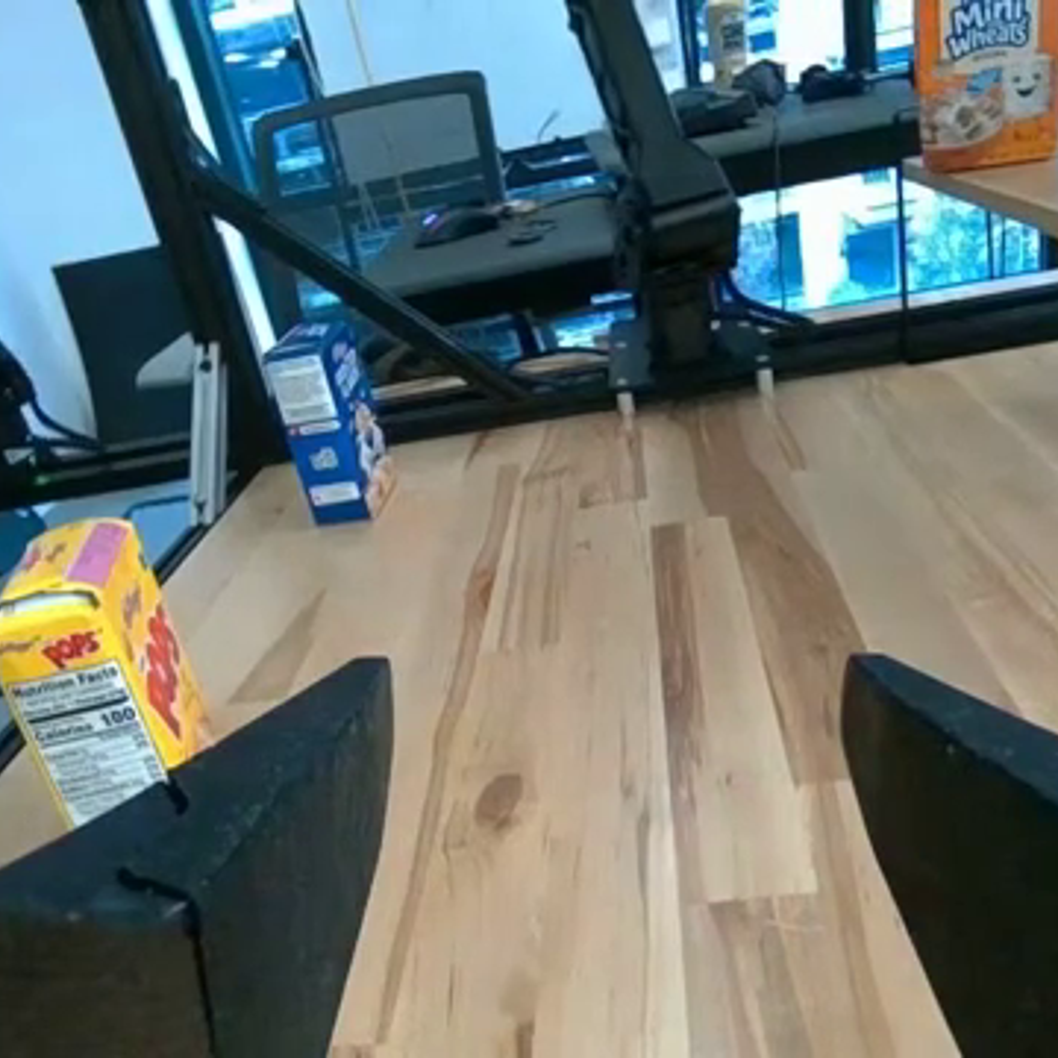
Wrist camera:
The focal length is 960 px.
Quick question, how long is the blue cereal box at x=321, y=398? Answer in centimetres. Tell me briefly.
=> 13.1 centimeters or so.
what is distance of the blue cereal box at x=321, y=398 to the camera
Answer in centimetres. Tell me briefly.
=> About 60.8 centimeters.
